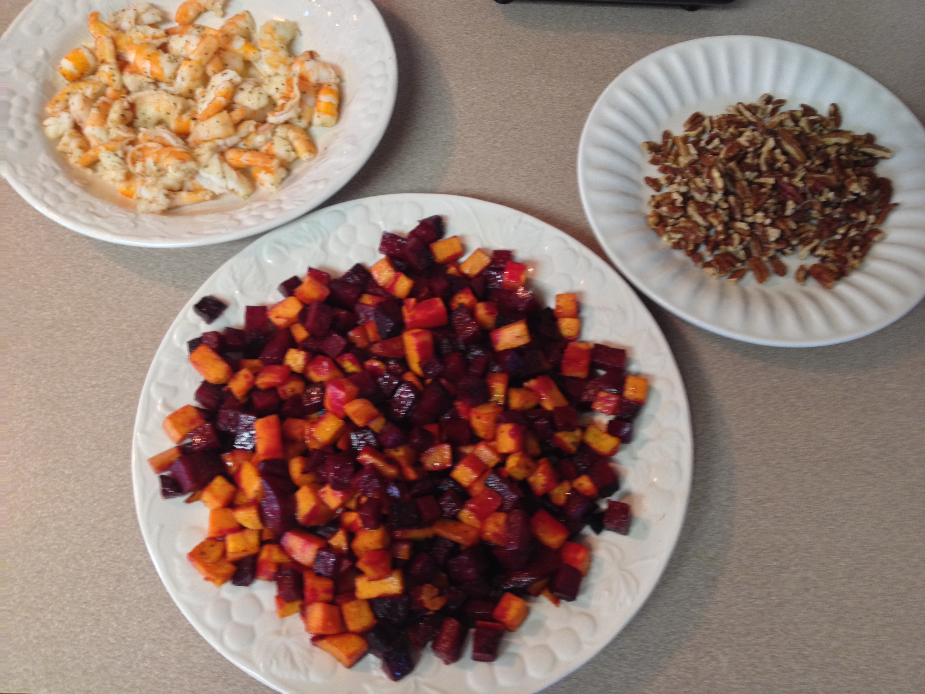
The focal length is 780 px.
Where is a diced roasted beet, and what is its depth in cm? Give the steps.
Pixel: (277, 505)
Edges: (274, 476), (280, 537)
Span in pixels = √((280 - 274)² + (537 - 476)²) = 61 px
Real span ≈ 3.1 cm
Distance = focal length × real span / span in pixels = 780 × 3.1 / 61 = 39.6 cm
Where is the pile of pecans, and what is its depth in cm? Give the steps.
Pixel: (770, 191)
Edges: (645, 181), (895, 205)
Span in pixels = √((895 - 645)² + (205 - 181)²) = 251 px
Real span ≈ 14.5 cm
Distance = focal length × real span / span in pixels = 780 × 14.5 / 251 = 45.1 cm
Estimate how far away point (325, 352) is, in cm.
43.8
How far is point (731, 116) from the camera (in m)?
0.472
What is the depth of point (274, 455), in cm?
41.8
